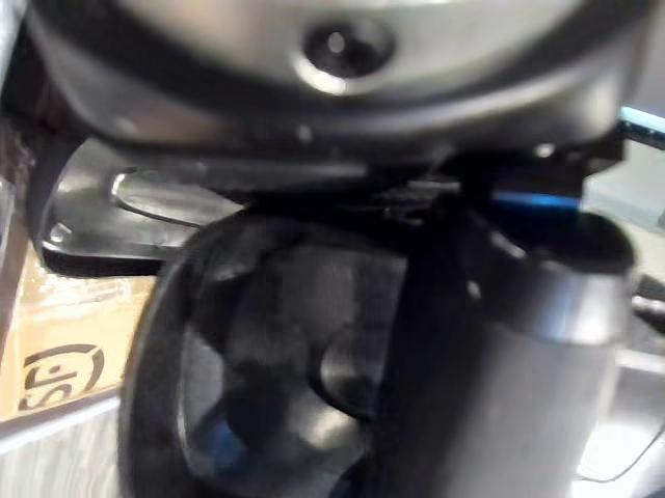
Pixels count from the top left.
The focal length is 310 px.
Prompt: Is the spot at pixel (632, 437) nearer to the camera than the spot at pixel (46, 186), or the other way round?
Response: spot at pixel (632, 437)

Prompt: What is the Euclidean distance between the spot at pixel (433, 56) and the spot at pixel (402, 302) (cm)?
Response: 5.3

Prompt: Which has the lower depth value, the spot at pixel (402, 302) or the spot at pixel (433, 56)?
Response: spot at pixel (433, 56)

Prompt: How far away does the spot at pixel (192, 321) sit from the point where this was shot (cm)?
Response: 9.6

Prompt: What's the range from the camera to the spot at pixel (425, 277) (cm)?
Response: 6.2

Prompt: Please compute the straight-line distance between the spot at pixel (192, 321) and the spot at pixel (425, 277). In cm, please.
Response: 7.4

